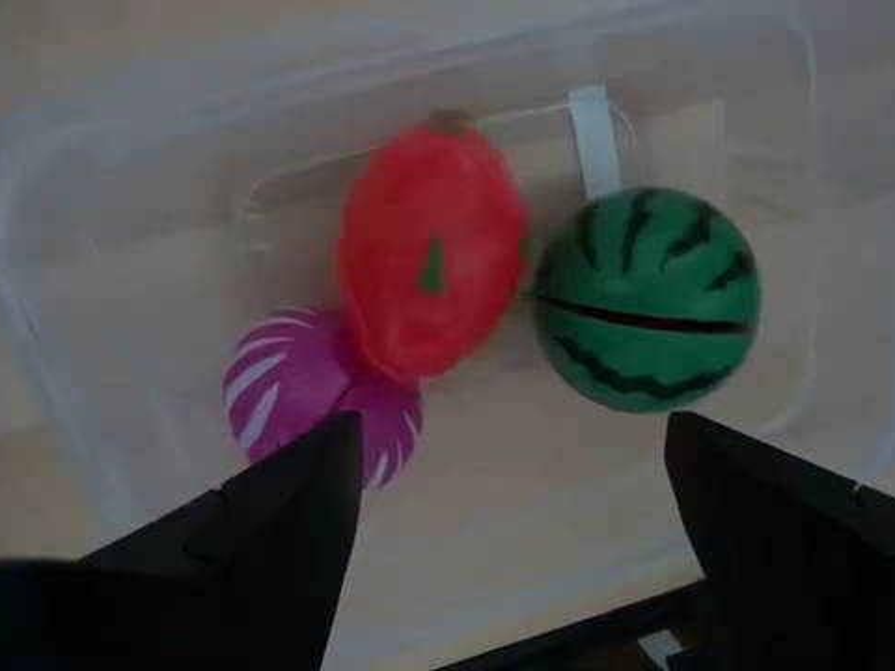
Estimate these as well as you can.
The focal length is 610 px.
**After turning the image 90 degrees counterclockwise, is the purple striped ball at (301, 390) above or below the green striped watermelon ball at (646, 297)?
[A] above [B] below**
B

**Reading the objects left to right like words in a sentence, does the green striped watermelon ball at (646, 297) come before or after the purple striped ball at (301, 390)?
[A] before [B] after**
B

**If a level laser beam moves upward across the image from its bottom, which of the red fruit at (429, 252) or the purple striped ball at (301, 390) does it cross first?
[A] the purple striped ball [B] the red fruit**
A

